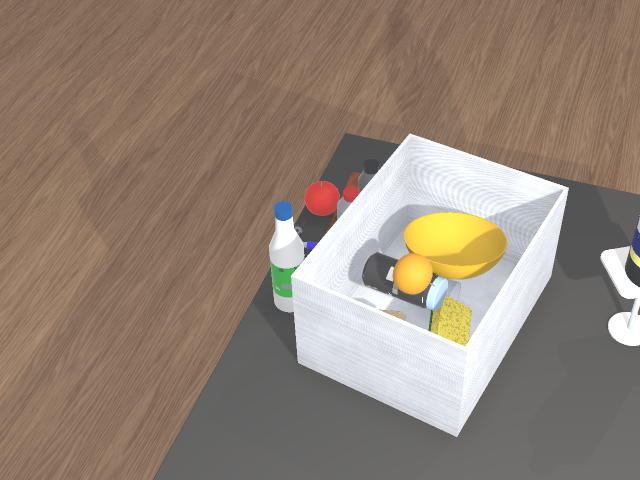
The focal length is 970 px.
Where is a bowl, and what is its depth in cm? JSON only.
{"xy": [456, 243], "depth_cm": 173.1}
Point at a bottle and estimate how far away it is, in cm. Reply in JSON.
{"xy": [284, 256], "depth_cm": 164.6}
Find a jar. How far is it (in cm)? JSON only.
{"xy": [384, 282], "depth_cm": 161.9}
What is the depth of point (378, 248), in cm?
180.0
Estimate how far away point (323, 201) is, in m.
1.875
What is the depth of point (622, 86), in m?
3.448
